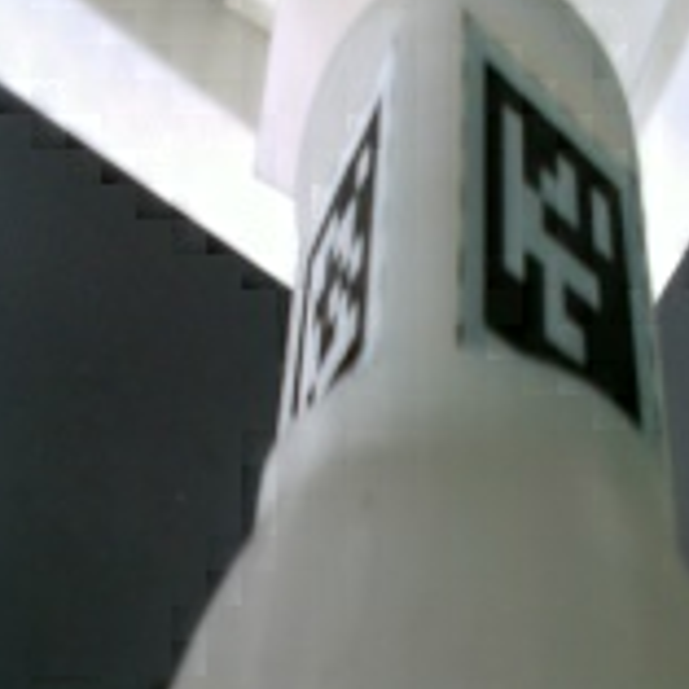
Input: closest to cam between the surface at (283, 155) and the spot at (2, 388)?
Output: The surface at (283, 155).
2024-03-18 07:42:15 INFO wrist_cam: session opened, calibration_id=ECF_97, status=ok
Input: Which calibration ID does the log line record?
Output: The log line records the calibration ID ECF_97.
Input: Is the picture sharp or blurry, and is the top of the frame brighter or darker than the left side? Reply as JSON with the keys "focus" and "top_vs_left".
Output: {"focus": "blurry", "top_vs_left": "brighter"}
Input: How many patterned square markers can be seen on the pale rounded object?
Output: Two markers
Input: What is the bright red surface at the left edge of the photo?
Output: It's dark grey, not red; it's a plain, dark area.
